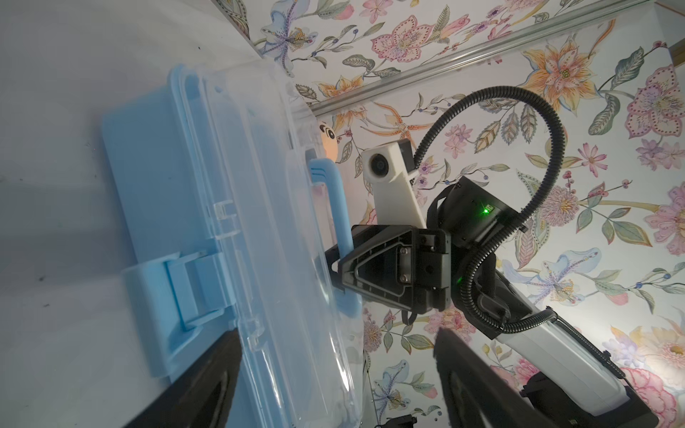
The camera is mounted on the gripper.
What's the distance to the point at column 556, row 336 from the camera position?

11.3 inches

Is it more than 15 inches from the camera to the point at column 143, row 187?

nope

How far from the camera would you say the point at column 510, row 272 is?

26.9 inches

